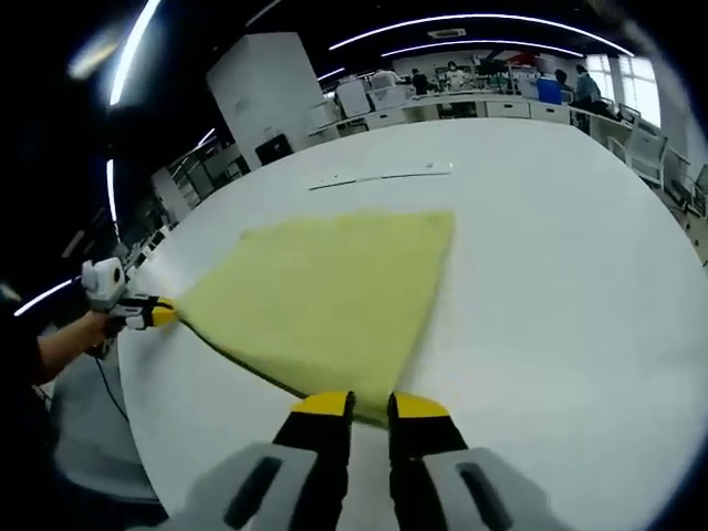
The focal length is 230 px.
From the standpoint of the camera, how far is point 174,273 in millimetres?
444

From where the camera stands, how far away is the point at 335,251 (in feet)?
0.762

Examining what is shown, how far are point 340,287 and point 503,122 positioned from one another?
78.9 centimetres

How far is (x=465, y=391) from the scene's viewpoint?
114mm

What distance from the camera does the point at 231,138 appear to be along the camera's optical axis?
232.3 centimetres

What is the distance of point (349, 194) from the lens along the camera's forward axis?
1.188 feet

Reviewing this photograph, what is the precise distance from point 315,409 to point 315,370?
56mm

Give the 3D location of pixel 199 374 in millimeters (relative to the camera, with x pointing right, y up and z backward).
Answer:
(-171, -94, -181)

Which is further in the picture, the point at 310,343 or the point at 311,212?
the point at 311,212

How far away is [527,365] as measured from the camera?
108 millimetres

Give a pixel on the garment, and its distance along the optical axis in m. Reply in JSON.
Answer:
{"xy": [326, 293], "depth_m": 0.189}

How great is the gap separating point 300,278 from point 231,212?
0.551 m

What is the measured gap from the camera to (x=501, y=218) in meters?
0.207

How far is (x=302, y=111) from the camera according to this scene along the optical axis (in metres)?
2.233

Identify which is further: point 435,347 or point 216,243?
point 216,243

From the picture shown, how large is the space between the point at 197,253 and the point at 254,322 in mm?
415

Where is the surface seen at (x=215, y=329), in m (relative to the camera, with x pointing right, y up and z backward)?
(-0.168, -0.051, -0.217)

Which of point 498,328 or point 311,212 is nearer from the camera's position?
point 498,328
